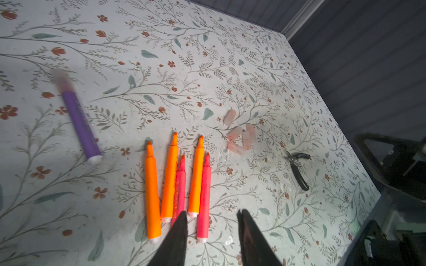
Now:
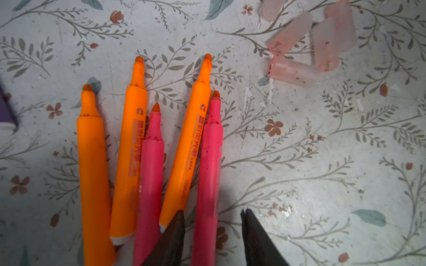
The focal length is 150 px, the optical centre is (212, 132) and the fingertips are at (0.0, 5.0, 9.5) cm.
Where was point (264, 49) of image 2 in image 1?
[225, 137]
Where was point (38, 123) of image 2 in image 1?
[115, 157]
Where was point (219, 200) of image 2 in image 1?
[209, 203]
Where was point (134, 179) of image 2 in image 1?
[174, 190]
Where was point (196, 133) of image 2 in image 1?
[201, 170]
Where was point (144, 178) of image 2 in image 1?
[179, 189]
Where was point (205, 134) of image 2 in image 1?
[204, 171]
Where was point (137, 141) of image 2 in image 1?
[175, 172]
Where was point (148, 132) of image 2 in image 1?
[180, 167]
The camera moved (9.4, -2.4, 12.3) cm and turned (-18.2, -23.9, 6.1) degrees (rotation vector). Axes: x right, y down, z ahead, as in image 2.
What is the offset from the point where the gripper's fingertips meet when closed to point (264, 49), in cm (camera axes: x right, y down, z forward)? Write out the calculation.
Match in image 1: (225, 137)
Lens distortion: small
With the camera's turn undone = (225, 137) rotated by (18.2, 23.9, -6.1) degrees = (295, 79)
Shift in x = 295 - 264 = 31 px
Pixels from centre = 295 - 212 = 83 px
Depth = (focal length × move right - pixels from centre × move ahead) / shift = (150 × 9.4 - 83 × 12.3) / 31 = (1410 - 1020.9) / 31 = 389.1 / 31 = 12.6 cm
Right of the camera ≈ 4.4 cm
Down from the camera ≈ -6.5 cm
From the fingertips = (right, down, depth) - fingertips = (4.4, -6.5, 12.6) - (0.0, 5.0, 9.5) = (4.4, -11.5, 3.1) cm
Between the fingers? no
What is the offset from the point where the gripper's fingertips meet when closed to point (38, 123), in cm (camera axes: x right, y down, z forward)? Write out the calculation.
Match in image 1: (115, 157)
Lens distortion: small
With the camera's turn undone = (115, 157) rotated by (18.2, 23.9, -6.1) degrees = (189, 114)
Shift in x = 189 - 38 = 151 px
Pixels from centre = 189 - 212 = -23 px
Depth = (focal length × move right - pixels from centre × move ahead) / shift = (150 × 9.4 - (-23) × 12.3) / 151 = (1410 - (-282.9)) / 151 = 1692.9 / 151 = 11.2 cm
Right of the camera = (x - centre x) × depth / focal length = (38 - 212) × 11.2 / 150 = -13.0 cm
Down from the camera = (y - centre y) × depth / focal length = (123 - 132) × 11.2 / 150 = -0.7 cm
From the fingertips = (right, down, depth) - fingertips = (-13.0, -0.7, 11.2) - (0.0, 5.0, 9.5) = (-13.0, -5.7, 1.7) cm
Between the fingers? no
